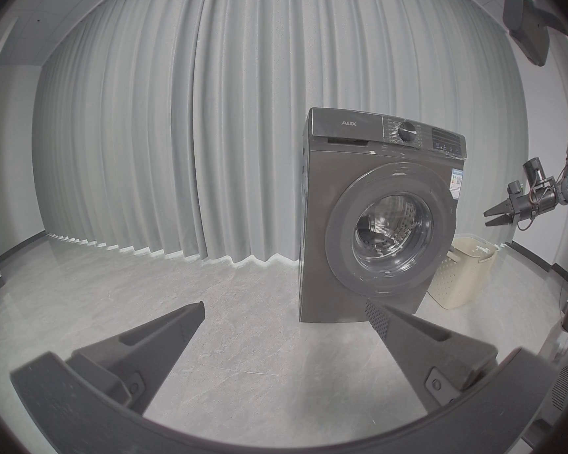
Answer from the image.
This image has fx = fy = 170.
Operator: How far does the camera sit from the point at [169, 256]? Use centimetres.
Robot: Approximately 120.3 cm.
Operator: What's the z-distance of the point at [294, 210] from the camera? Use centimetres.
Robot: Looks like 103.2 cm.
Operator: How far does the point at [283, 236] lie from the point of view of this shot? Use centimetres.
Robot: I'd estimate 113.7 cm.
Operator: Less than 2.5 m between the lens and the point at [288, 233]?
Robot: yes
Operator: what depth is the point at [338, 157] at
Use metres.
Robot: Depth: 0.452 m.
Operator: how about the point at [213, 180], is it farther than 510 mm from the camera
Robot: yes
